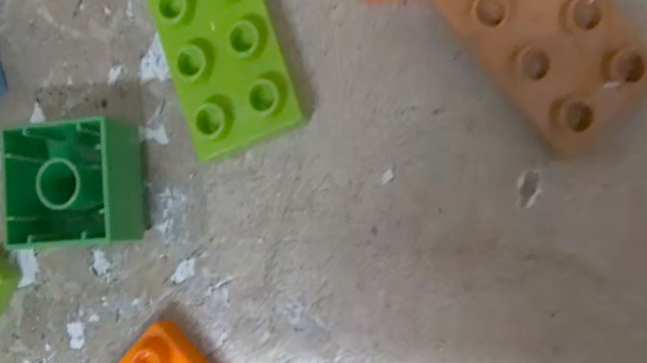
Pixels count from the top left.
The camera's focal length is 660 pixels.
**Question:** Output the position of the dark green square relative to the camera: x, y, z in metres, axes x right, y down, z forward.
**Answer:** (-0.075, -0.007, 0.186)

